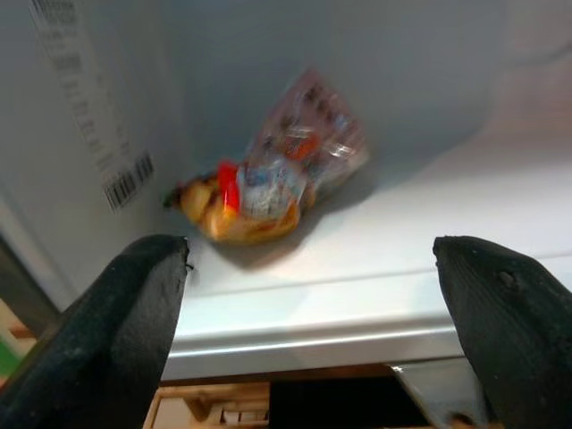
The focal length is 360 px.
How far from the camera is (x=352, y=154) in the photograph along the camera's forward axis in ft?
0.857

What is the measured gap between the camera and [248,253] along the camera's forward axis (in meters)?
0.223

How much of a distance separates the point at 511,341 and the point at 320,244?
154mm

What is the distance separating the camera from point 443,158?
0.917 feet

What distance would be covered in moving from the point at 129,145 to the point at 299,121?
0.121 m

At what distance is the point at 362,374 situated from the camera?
17.8 cm

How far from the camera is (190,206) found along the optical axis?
0.781 feet

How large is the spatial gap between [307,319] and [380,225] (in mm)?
83

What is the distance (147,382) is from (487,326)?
0.234ft

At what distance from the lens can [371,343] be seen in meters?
0.168

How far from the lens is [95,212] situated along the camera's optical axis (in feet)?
0.706

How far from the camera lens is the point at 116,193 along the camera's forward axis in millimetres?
235

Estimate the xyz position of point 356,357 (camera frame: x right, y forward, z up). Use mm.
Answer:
(35, 172, -71)

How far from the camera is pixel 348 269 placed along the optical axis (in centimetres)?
20.1

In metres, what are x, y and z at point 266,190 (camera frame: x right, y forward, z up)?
(-0.010, 0.223, 0.012)

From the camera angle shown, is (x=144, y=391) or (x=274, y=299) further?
(x=274, y=299)

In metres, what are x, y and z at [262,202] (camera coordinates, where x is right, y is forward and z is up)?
(-0.013, 0.221, 0.005)

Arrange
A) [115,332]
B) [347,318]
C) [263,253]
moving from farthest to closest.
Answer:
[263,253]
[347,318]
[115,332]

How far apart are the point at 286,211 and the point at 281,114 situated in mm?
66

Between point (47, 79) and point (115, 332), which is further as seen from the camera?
point (47, 79)

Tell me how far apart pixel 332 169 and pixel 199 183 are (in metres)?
0.093

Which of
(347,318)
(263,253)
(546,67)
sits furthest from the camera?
(546,67)

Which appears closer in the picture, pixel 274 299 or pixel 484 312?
pixel 484 312
